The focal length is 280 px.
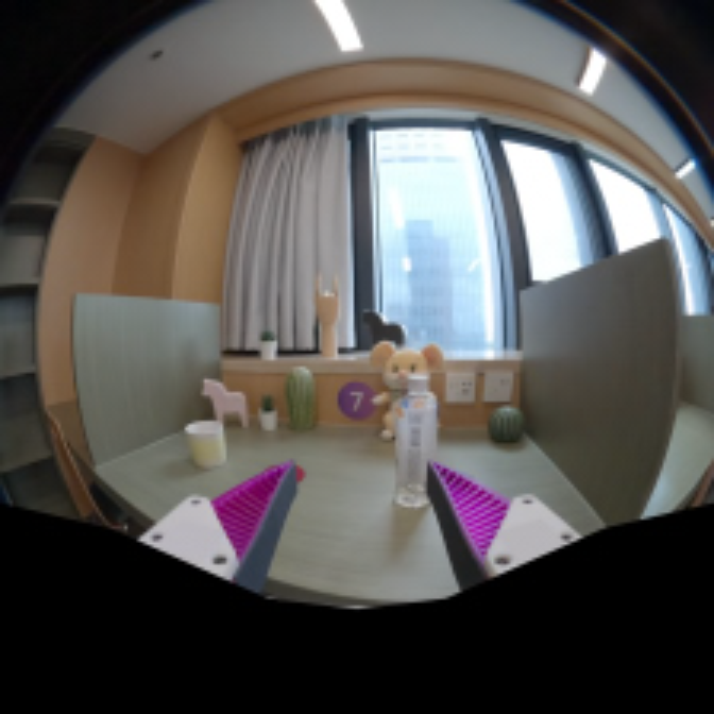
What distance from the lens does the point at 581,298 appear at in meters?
0.365

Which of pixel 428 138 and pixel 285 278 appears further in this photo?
pixel 428 138

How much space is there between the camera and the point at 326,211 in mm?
1145

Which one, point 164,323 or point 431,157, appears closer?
point 164,323

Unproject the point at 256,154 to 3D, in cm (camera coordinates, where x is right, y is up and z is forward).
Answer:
(-58.0, 115.5, 120.2)

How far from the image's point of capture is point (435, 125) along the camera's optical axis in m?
1.198

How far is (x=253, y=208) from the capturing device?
1160 millimetres

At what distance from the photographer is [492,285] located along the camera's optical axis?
4.333 ft

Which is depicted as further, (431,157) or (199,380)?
(431,157)

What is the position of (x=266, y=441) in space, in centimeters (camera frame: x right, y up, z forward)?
(-24.6, -23.0, 69.8)

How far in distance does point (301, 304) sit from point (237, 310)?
0.296 m

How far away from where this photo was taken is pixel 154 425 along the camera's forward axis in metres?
0.598

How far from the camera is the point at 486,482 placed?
0.442 m

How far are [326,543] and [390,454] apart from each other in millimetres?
331

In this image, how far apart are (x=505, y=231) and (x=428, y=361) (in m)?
0.969

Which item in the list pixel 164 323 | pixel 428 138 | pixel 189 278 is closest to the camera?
pixel 164 323

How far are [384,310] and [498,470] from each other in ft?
3.403

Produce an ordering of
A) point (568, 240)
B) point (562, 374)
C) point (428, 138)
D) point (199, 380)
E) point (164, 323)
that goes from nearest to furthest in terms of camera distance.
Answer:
point (562, 374)
point (164, 323)
point (199, 380)
point (568, 240)
point (428, 138)

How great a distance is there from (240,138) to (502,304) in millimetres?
1793

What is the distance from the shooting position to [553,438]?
0.472m

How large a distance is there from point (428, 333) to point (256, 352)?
84.9cm

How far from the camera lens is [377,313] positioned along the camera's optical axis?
2.836ft

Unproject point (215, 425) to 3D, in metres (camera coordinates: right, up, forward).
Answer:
(-0.335, -0.163, 0.580)
